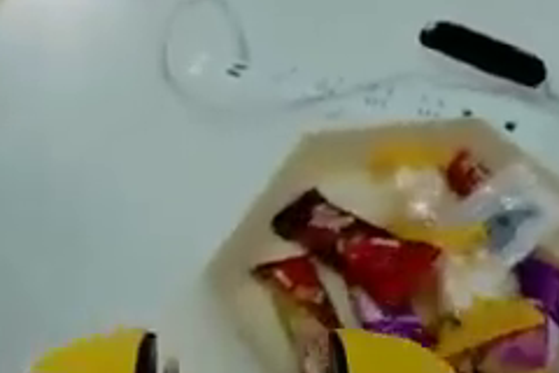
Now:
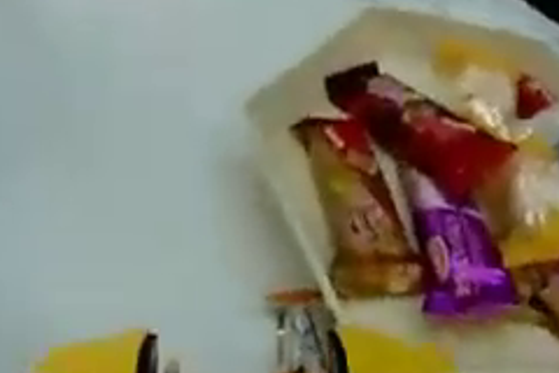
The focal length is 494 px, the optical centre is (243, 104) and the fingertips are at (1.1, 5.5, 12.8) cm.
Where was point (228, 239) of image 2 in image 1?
out of view
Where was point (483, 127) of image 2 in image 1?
[413, 232]
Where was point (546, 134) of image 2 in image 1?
[478, 213]
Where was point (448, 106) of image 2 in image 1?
[379, 221]
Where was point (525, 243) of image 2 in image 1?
[455, 335]
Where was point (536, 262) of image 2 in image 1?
[468, 347]
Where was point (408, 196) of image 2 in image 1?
[356, 313]
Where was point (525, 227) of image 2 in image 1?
[453, 321]
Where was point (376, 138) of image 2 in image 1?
[325, 263]
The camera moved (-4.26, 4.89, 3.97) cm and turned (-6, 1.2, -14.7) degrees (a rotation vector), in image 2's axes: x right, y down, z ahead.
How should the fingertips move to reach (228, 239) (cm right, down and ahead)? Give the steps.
In image 1: out of view, so can't triangulate
Estimated depth: about 18.9 cm
Right of the camera = (x - centre x) * depth / focal length = (228 - 243) * 18.9 / 494 = -0.6 cm
Down from the camera = (y - centre y) * depth / focal length = (239 - 104) * 18.9 / 494 = 5.2 cm
From the fingertips = (right, down, depth) - fingertips = (-0.6, 5.2, 18.9) - (1.1, 5.5, 12.8) = (-1.7, -0.3, 6.1) cm
Between the fingers? no
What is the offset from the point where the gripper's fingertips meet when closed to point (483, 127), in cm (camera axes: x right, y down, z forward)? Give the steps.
In image 1: (413, 232)
Lens distortion: too large to triangulate
Estimated depth: about 21.1 cm
Right of the camera: about 11.1 cm
Down from the camera: about 1.1 cm
From the fingertips = (right, down, depth) - fingertips = (11.1, 1.1, 21.1) - (1.1, 5.5, 12.8) = (10.0, -4.4, 8.3) cm
Between the fingers? no
